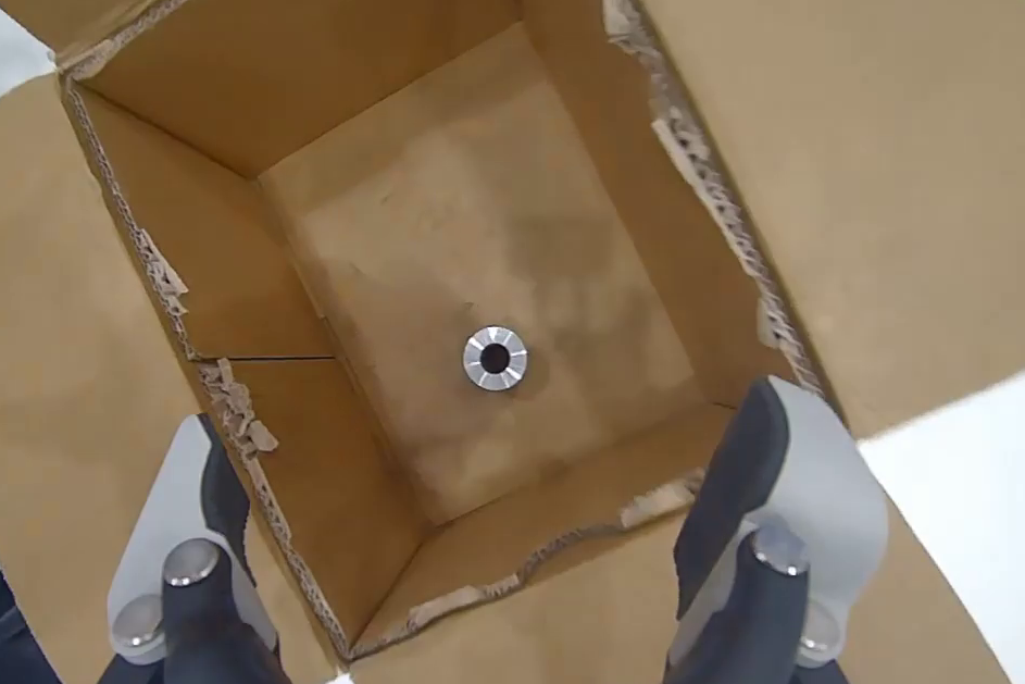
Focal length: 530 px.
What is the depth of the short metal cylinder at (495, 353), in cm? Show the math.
True span ≈ 4.0 cm
Edges: (495, 325), (495, 390)
Span in pixels = 390 − 325 = 65 px
Distance from the camera = focal length × true span / span in pixels = 530 × 4.0 / 65 = 32.6 cm
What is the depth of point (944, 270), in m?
0.189
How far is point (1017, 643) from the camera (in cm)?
34.9
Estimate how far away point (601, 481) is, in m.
0.293
